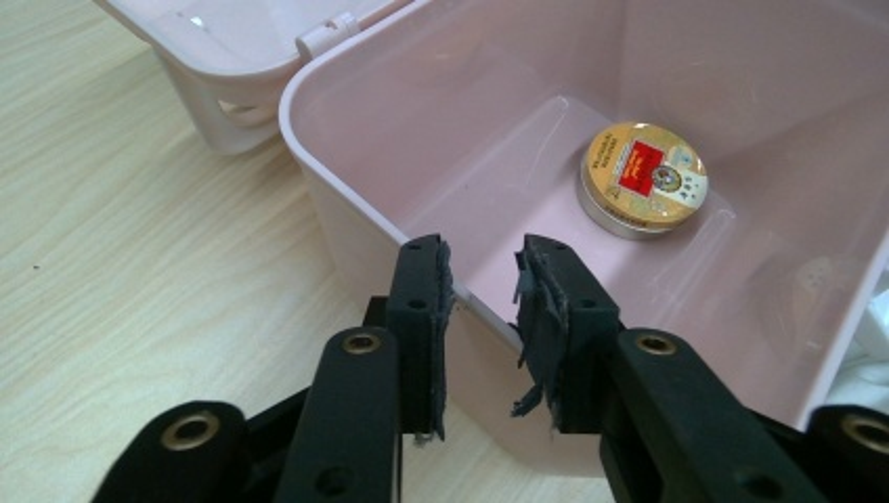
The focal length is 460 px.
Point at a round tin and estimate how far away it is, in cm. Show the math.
Location: (642, 175)
Edges: (587, 155), (694, 208)
Size in the image = sqrt((694 - 587)**2 + (208 - 155)**2) = 119 px
Actual size ~ 6.5 cm
Distance = focal length * actual size / size in the image = 460 * 6.5 / 119 = 25.1 cm
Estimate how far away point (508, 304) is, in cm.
24.1
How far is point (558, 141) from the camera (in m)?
0.29
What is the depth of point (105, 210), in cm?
24.9
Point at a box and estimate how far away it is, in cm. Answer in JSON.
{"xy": [443, 118], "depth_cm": 22.0}
